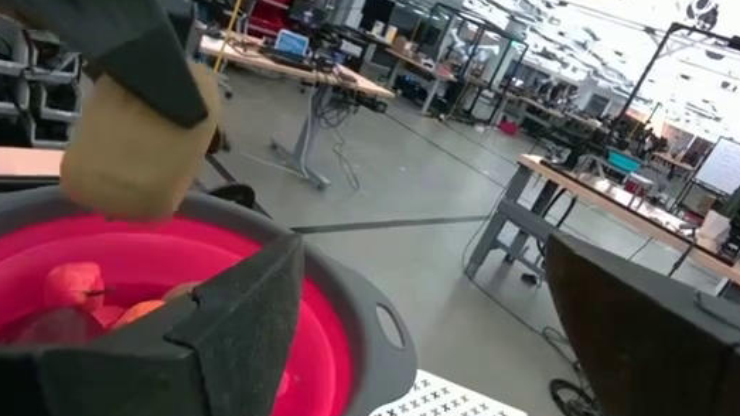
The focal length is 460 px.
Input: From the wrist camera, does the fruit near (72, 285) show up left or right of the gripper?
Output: left
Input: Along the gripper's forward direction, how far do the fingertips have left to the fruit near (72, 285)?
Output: 10.3 centimetres
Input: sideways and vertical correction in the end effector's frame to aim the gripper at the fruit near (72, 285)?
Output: left: 17.0 centimetres, down: 8.2 centimetres
